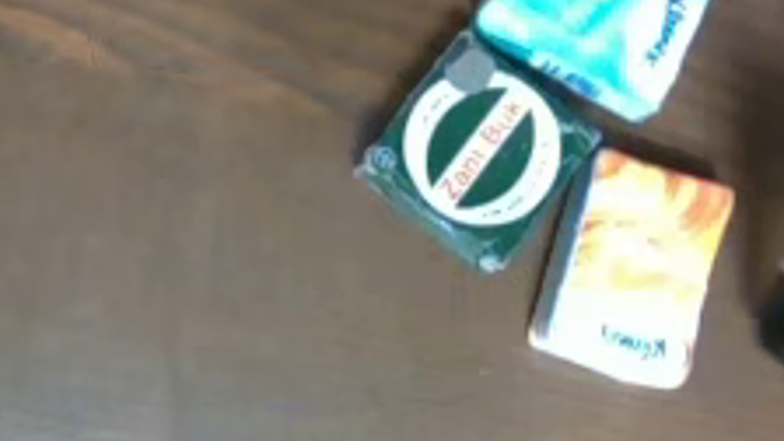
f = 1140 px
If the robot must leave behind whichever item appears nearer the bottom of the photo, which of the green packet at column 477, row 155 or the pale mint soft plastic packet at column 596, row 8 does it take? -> The pale mint soft plastic packet.
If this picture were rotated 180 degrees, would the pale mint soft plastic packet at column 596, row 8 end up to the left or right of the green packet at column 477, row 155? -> Left.
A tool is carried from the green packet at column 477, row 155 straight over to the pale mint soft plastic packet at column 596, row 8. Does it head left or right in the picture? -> Right.
